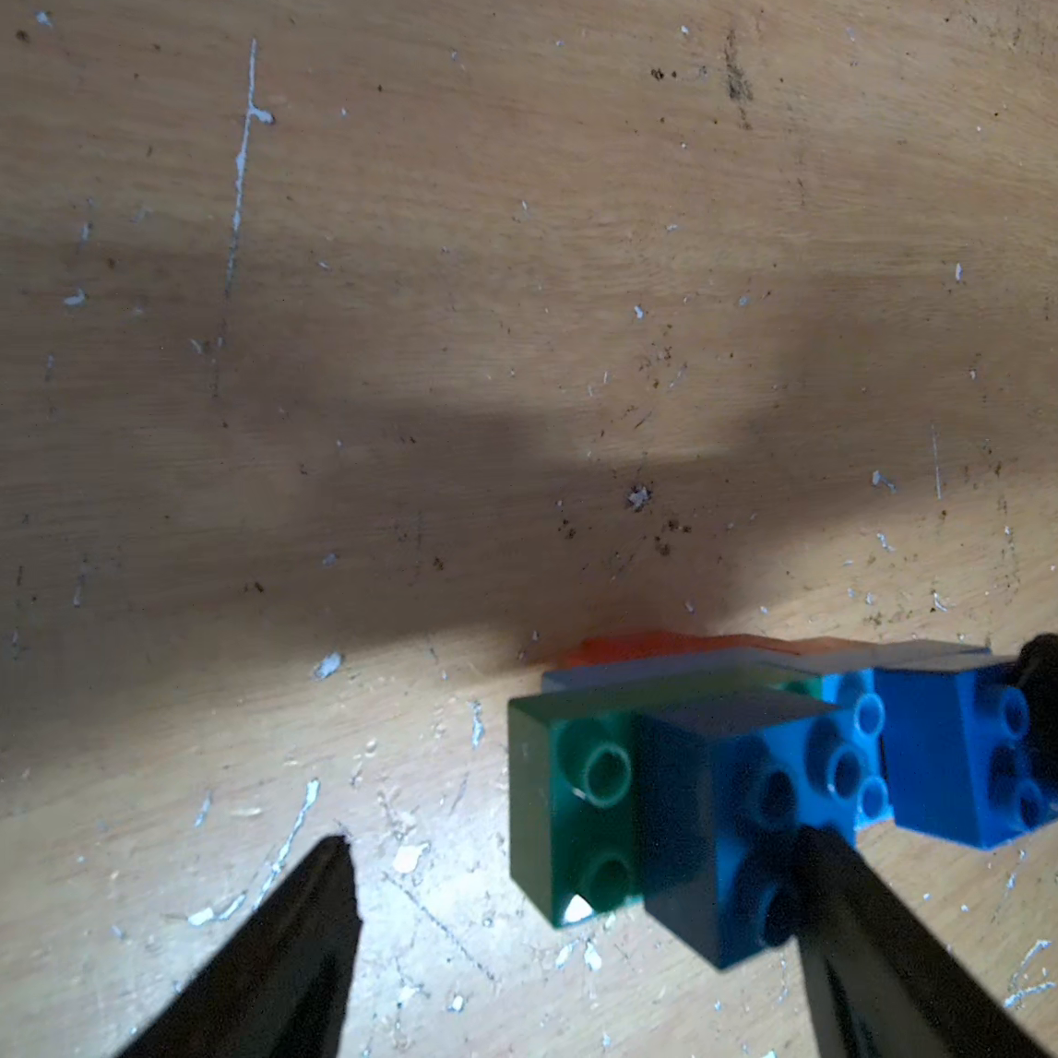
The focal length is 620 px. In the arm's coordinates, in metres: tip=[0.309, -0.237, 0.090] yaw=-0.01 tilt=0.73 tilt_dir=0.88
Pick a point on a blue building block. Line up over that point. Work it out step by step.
Blue building block: pixel (754, 764)
Spot straight below the gripper: (560, 861)
Gap right in the picture: about 0.016 m
Gap up in the picture: about 0.017 m
Picture right, in the arm's axes = (cos(yaw), sin(yaw)) = (cos(-0.01), sin(-0.01)) = (1.000, -0.010)
Picture up, in the arm's axes = (-sin(yaw), cos(yaw)) = (0.010, 1.000)
Move = gap right * picture right + gap up * picture up = 0.016 * (1.000, -0.010) + 0.017 * (0.010, 1.000) = (0.016, 0.017) m
Goal = tip + move = (0.309, -0.237) + (0.016, 0.017) = (0.325, -0.220) m
Length of the move = sqrt(0.016^2 + 0.017^2) = 0.023 m
Lined up already (within 0.02 m)? 0.023 >= 0.02, so no
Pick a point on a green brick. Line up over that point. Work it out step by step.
Green brick: pixel (576, 817)
Spot straight below the gripper: (560, 861)
Gap right in the picture: about -0.002 m
Gap up in the picture: about 0.009 m
Picture right, in the arm's axes = (cos(yaw), sin(yaw)) = (cos(-0.01), sin(-0.01)) = (1.000, -0.010)
Picture up, in the arm's axes = (-sin(yaw), cos(yaw)) = (0.010, 1.000)
Move = gap right * picture right + gap up * picture up = -0.002 * (1.000, -0.010) + 0.009 * (0.010, 1.000) = (-0.002, 0.009) m
Goal = tip + move = (0.309, -0.237) + (-0.002, 0.009) = (0.307, -0.228) m
Length of the move = sqrt((-0.002)^2 + 0.009^2) = 0.009 m
Lined up already (within 0.02 m)? 0.009 < 0.02, so yes
